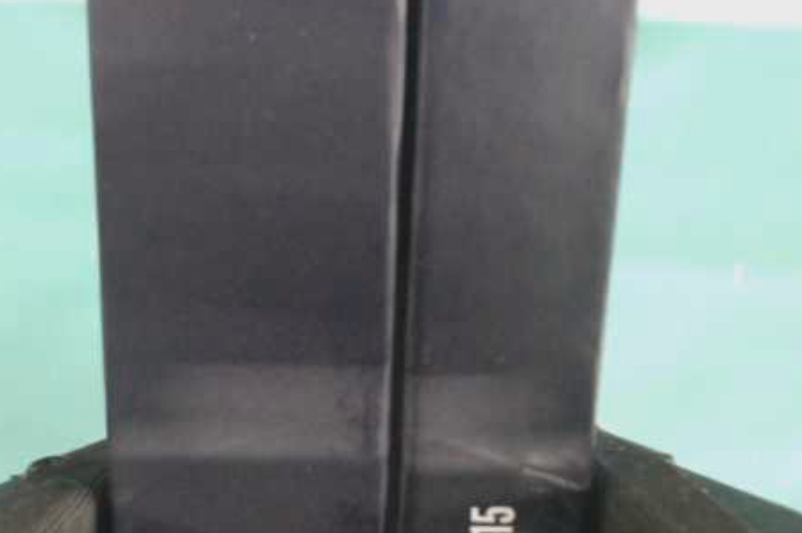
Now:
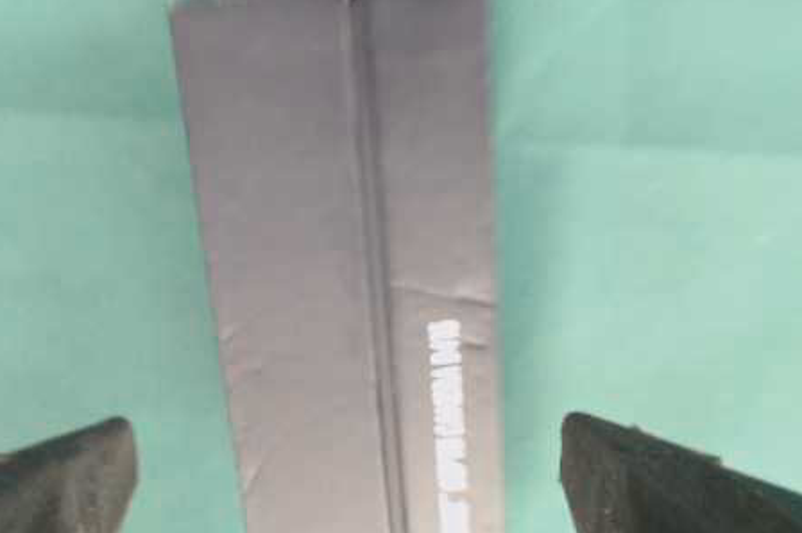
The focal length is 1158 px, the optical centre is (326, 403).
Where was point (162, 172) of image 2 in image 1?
hidden
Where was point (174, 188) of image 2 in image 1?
hidden
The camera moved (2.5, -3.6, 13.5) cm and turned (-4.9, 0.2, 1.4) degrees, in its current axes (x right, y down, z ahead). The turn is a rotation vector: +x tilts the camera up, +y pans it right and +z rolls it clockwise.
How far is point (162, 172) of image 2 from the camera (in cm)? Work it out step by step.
Same point in image 1: hidden, so can't triangulate
Depth by eye ≈ 28.4 cm
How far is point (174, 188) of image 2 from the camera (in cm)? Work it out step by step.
Same point in image 1: hidden, so can't triangulate
Depth by eye ≈ 28.6 cm
